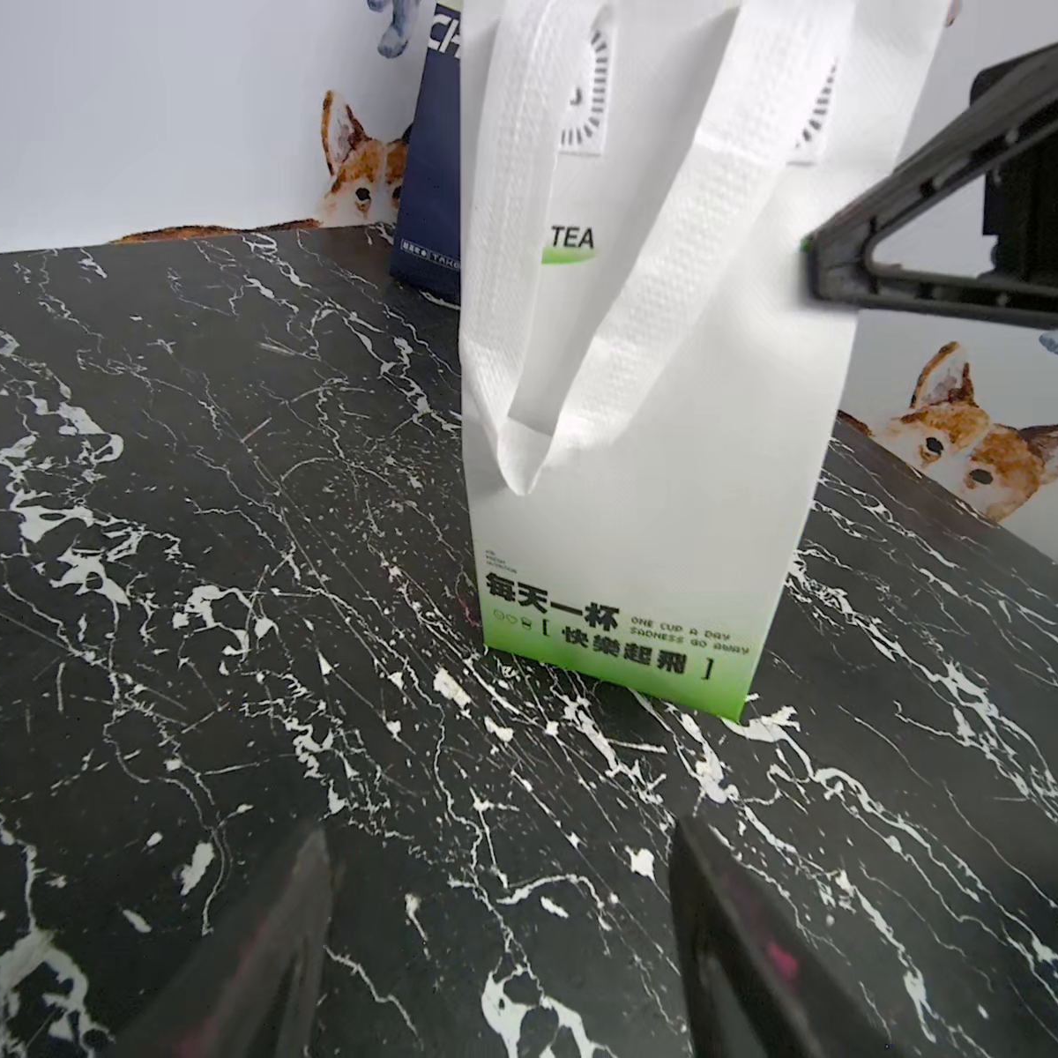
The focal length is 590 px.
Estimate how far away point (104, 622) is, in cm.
24.4
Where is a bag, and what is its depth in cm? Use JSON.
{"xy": [649, 512], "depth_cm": 20.6}
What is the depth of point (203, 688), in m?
0.24
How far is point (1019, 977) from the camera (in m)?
0.25
